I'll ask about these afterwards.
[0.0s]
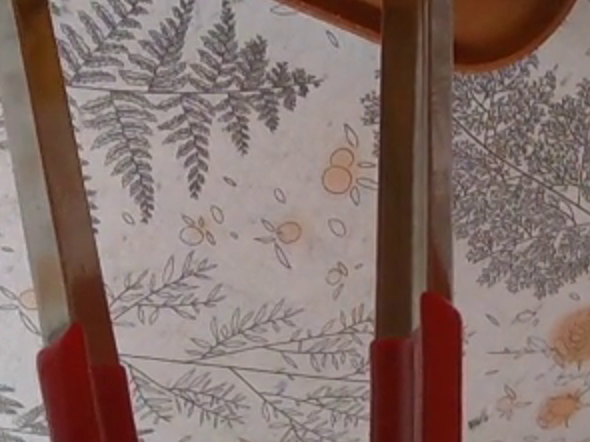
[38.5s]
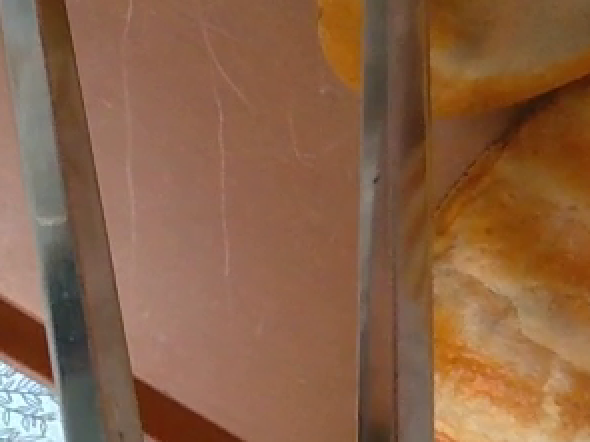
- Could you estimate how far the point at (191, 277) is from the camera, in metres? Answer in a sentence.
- Looking through the camera, the point at (191, 277) is about 0.201 meters away.
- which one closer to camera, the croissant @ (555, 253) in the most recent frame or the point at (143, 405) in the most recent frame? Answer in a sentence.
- Comparing how far the croissant @ (555, 253) in the most recent frame and the point at (143, 405) in the most recent frame are from the camera, the nearer is the croissant @ (555, 253) in the most recent frame.
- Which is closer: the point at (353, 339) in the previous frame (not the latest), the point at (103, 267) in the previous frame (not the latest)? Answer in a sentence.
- Depth-wise, of the point at (353, 339) in the previous frame (not the latest) and the point at (103, 267) in the previous frame (not the latest), the nearer is the point at (103, 267) in the previous frame (not the latest).
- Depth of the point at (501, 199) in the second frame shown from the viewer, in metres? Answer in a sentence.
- The point at (501, 199) in the second frame shown lies at roughly 0.180 meters from the camera.
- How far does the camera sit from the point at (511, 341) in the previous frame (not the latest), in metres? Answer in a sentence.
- The range from the camera to the point at (511, 341) in the previous frame (not the latest) is 0.321 meters.
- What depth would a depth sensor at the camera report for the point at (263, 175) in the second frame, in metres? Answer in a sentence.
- Looking through the camera, the point at (263, 175) in the second frame is about 0.196 meters away.
